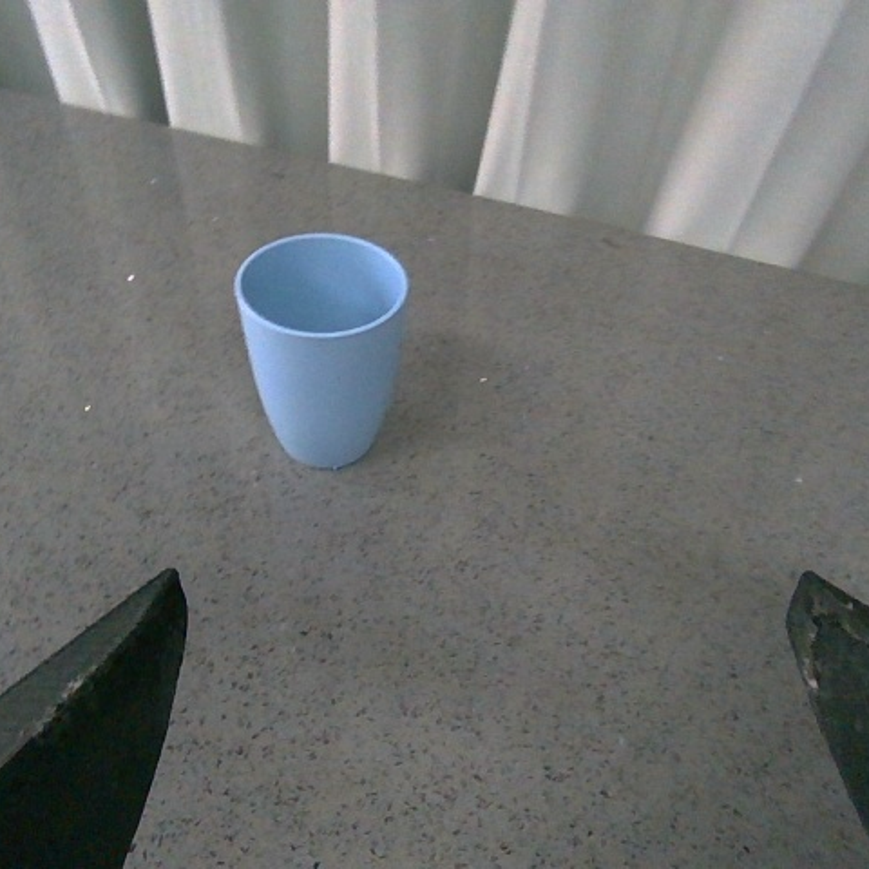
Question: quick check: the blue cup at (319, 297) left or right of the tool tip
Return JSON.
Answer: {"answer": "left"}

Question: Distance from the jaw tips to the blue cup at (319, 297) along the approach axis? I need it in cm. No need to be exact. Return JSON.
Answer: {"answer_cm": 28}

